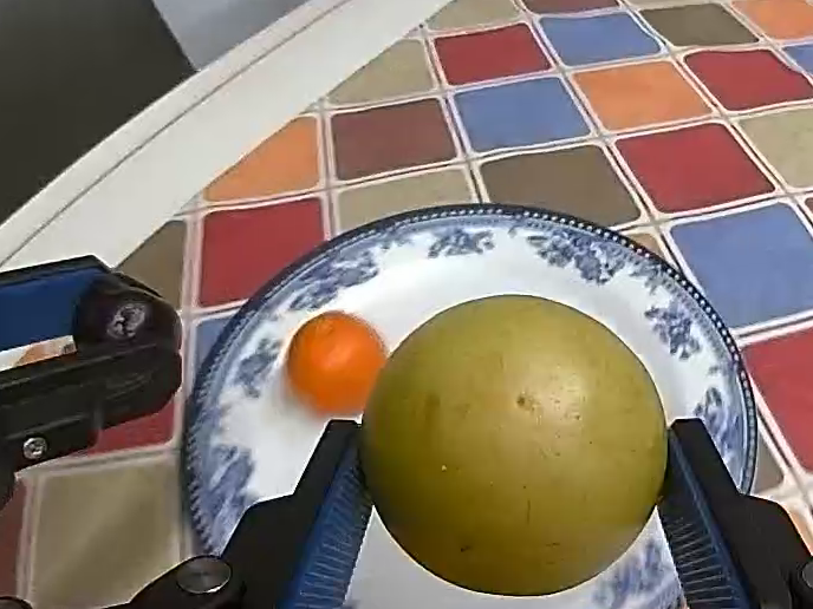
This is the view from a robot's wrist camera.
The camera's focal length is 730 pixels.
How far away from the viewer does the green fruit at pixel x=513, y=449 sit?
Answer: I'd say 9.8 centimetres.
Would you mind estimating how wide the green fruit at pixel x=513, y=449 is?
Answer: 4.7 centimetres wide.
